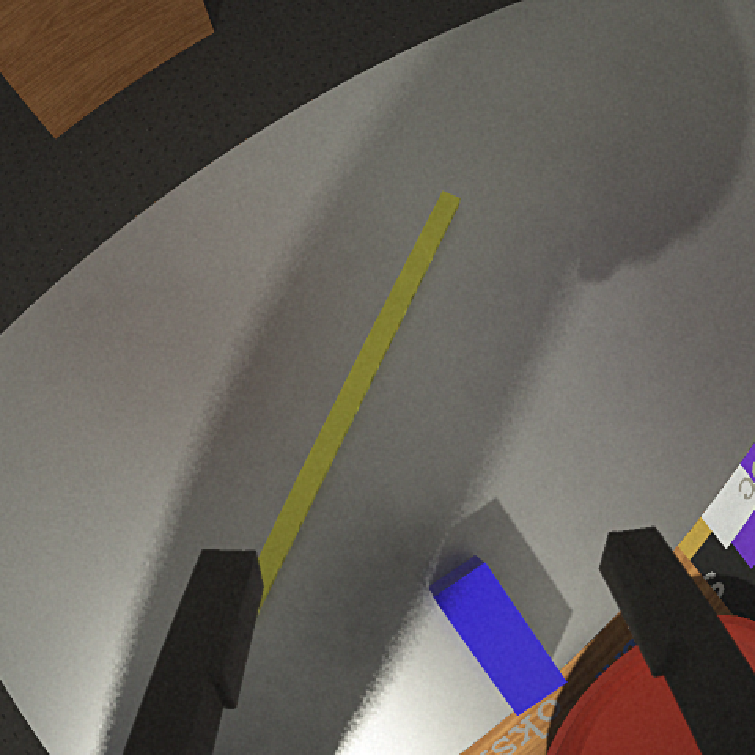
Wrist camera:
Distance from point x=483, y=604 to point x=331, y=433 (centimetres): 8.6 cm
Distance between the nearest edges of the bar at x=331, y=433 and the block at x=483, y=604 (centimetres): 5.5 cm
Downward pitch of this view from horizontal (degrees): 76°
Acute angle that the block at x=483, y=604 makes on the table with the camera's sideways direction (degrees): 57°
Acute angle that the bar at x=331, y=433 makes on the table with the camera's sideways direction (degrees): 64°
